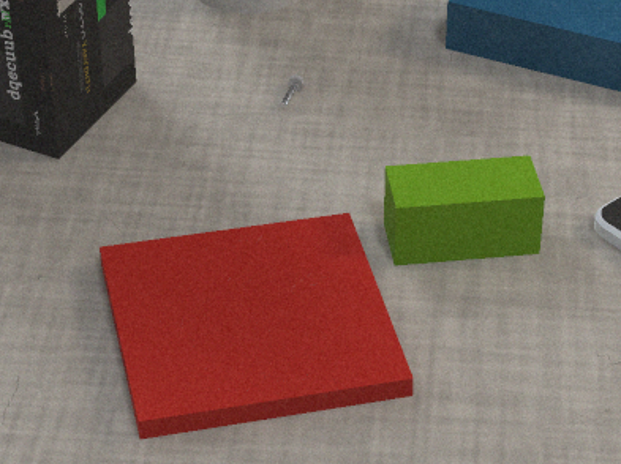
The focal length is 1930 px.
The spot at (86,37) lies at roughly 0.790 meters from the camera.
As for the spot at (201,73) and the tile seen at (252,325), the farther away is the spot at (201,73).
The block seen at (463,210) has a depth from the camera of 0.732 meters.
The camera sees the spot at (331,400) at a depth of 0.680 meters.
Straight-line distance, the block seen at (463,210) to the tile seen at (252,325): 0.094 meters.
